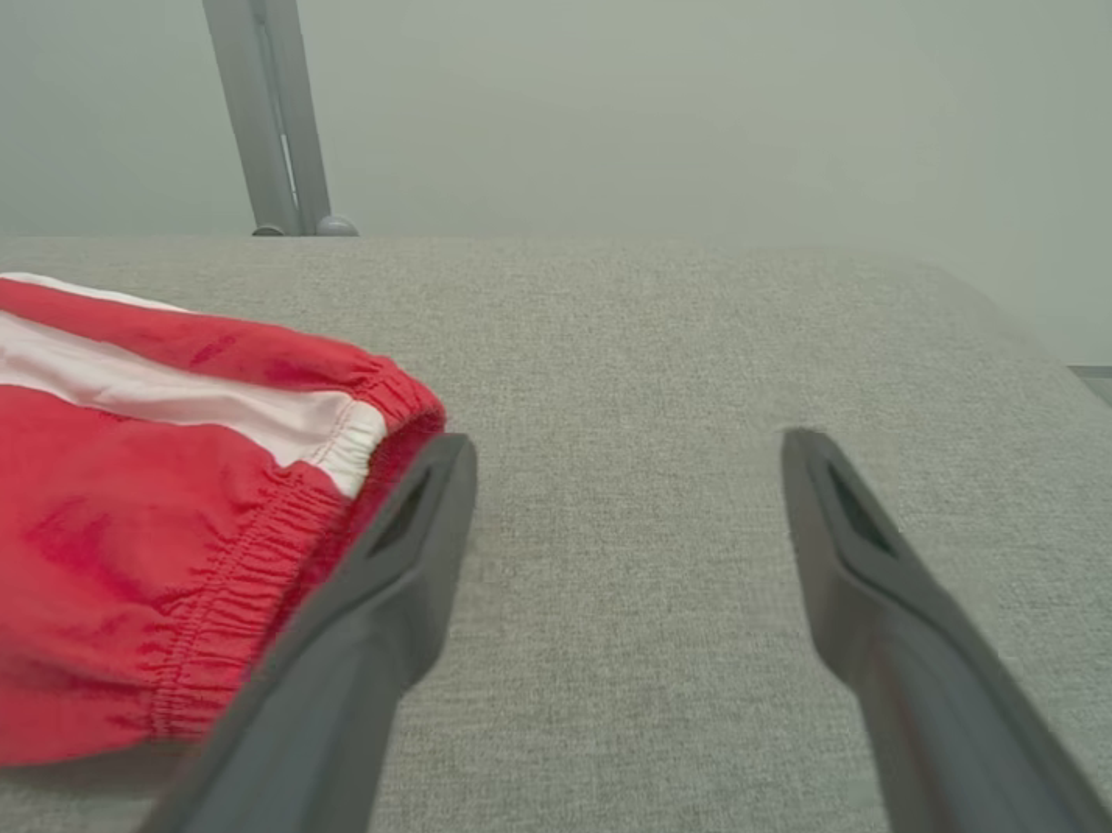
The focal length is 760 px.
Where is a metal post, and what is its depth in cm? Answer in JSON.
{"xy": [249, 39], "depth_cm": 60.7}
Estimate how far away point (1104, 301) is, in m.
0.857
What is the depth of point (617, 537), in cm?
26.2
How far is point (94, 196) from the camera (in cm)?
66.7
